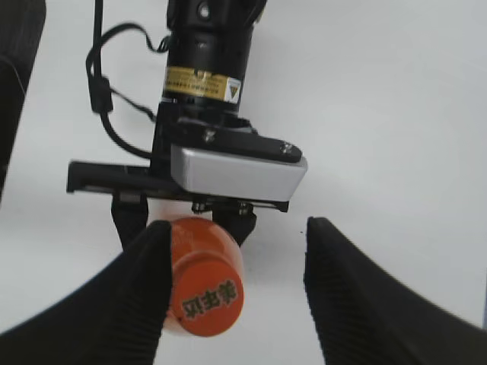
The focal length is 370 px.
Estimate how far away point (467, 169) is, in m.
0.468
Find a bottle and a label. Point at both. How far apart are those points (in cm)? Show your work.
Bottle: at (207, 298), depth ≈ 14.2 cm
Label: at (183, 80), depth ≈ 23.7 cm
Offset in the image plane ≈ 10.8 cm
Depth offset = 23.7 − 14.2 = 9.5 cm
Total distance = √(offset in the image plane² + depth offset²) = √(10.8² + 9.5²) = 14.4 cm
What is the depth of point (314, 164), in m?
0.422
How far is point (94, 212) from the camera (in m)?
0.364
